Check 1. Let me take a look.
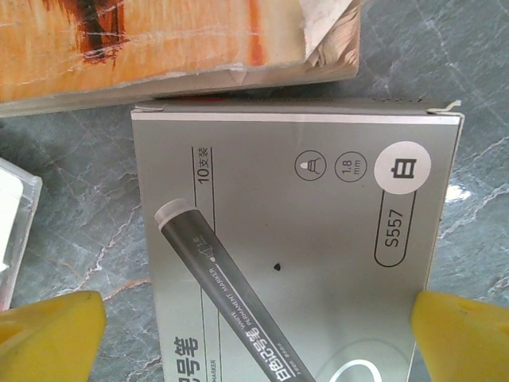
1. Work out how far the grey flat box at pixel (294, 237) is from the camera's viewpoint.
Approx. 0.085 m.
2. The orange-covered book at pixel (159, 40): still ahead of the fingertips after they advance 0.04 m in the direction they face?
No.
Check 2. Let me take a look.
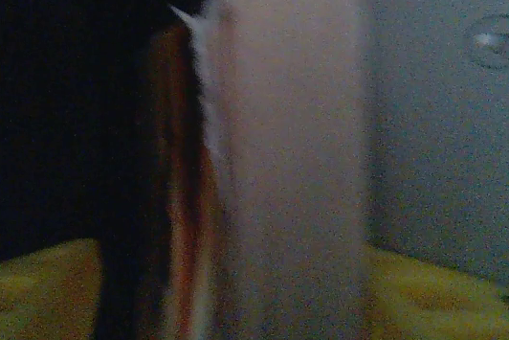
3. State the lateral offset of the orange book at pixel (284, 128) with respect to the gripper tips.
0.012 m to the right.
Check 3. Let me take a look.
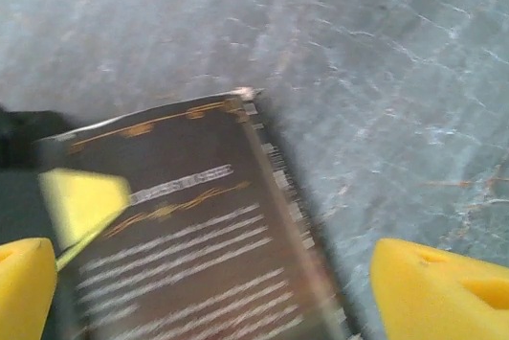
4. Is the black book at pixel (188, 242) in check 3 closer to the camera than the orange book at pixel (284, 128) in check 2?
No.
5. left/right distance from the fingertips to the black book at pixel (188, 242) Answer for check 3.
0.012 m to the left.
